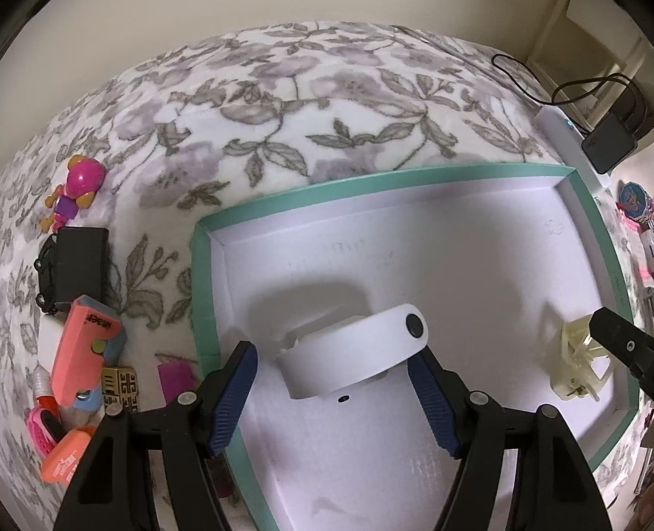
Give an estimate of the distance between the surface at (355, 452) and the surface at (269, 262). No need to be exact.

4 inches

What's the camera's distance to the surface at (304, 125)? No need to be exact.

7 inches

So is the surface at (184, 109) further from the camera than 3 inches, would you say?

Yes

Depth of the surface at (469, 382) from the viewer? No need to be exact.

5 inches

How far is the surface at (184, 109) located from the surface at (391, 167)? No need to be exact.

8 inches

